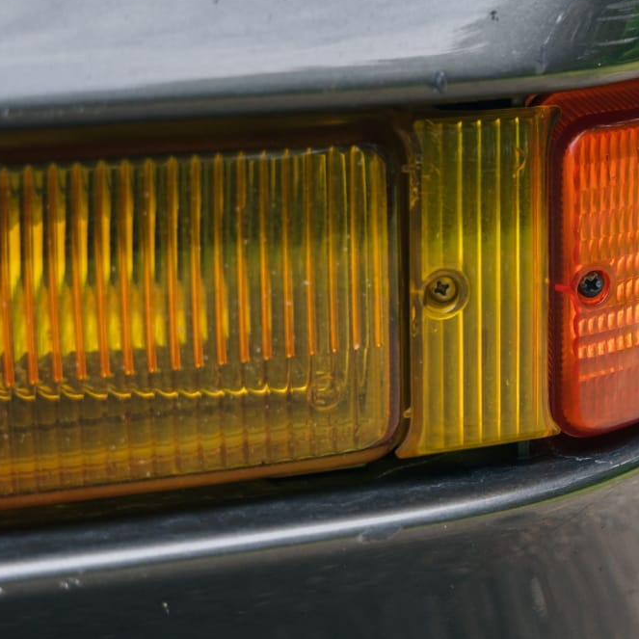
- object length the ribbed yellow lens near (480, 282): 9 cm
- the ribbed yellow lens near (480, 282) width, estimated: 3 cm
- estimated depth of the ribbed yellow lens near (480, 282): 69 cm
